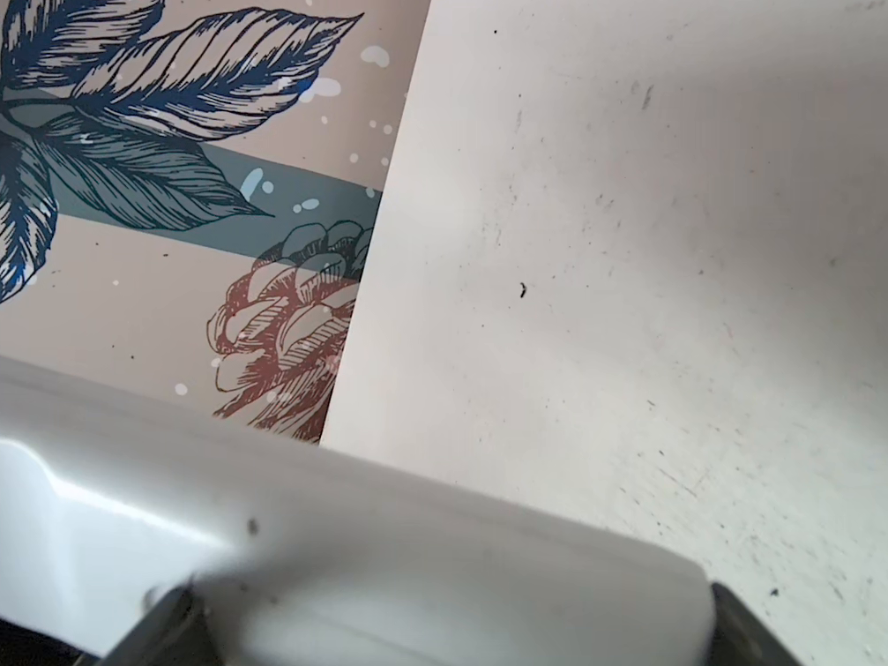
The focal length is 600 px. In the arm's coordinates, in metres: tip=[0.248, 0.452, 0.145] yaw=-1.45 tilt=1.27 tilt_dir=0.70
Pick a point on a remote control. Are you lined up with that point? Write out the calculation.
Remote control: pixel (248, 532)
Going straight down, the gripper lands at: (443, 613)
Gap right in the picture ≈ -0.003 m
Gap up in the picture ≈ 0.010 m
Picture right, in the arm's axes = (cos(yaw), sin(yaw)) = (cos(-1.45), sin(-1.45)) = (0.121, -0.993)
Picture up, in the arm's axes = (-sin(yaw), cos(yaw)) = (0.993, 0.121)
Move = gap right × picture right + gap up × picture up = -0.003 × (0.121, -0.993) + 0.010 × (0.993, 0.121) = (0.010, 0.004) m
Target = tip + move = (0.248, 0.452) + (0.010, 0.004) = (0.258, 0.456) m
Length of the move = √(0.010² + 0.004²) = 0.011 m
Lined up (within 0.02 m)? 0.011 < 0.02, so yes
